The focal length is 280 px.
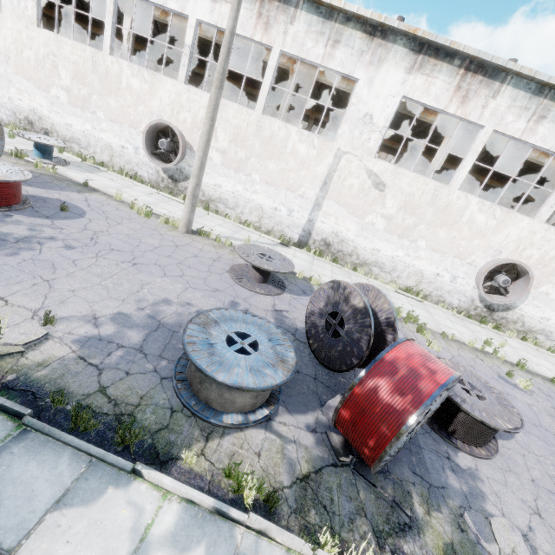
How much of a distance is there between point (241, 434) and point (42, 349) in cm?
347

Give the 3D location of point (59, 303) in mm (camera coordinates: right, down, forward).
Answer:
(-4292, 520, 5461)

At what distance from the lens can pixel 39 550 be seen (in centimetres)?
263

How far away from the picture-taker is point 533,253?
1302cm

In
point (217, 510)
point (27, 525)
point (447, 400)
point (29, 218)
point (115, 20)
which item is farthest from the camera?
point (115, 20)

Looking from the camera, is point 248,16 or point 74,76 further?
point 74,76

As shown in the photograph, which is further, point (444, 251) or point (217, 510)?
point (444, 251)

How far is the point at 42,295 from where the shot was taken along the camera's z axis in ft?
18.1

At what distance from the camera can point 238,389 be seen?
4039 mm

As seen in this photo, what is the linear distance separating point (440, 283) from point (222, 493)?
14291mm

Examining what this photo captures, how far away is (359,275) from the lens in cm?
1425

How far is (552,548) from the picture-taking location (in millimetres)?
4512

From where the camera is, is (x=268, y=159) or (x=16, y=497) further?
(x=268, y=159)

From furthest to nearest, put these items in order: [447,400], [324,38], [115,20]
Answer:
1. [115,20]
2. [324,38]
3. [447,400]

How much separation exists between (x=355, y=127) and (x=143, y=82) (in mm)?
10674

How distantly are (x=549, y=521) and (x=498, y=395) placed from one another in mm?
2263

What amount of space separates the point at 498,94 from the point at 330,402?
14.0 meters

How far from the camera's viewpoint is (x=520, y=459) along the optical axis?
6168 millimetres

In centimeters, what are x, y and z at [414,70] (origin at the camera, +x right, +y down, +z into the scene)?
(572, -866, 1162)

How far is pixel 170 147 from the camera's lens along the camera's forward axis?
1441cm

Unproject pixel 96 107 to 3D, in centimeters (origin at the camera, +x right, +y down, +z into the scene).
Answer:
(-955, -900, 1466)

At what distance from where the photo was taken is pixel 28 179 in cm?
814

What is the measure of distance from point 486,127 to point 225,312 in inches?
538
